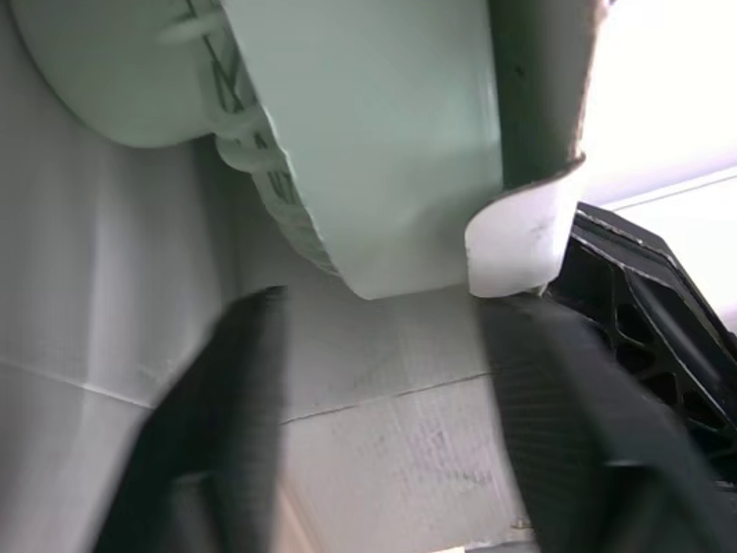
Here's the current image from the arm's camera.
Please tell me whether pixel 170,415 or pixel 708,358 is farther from the camera. Pixel 708,358.
How far back from the lens is the pale green plastic fan at 356,105? Around 0.065m.
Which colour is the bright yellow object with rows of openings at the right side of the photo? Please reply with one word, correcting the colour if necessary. Black
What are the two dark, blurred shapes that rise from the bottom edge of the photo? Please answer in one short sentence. They are the fingers of the gripper.
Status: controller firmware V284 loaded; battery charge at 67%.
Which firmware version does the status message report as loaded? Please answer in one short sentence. The status message reports that firmware V284 is loaded.
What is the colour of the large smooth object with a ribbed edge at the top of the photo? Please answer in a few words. Pale green
Q: distance between the pale green plastic fan at 356,105 and pixel 584,383? Around 0.043m.
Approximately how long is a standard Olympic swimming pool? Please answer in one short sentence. A standard Olympic swimming pool is 50 metres long.
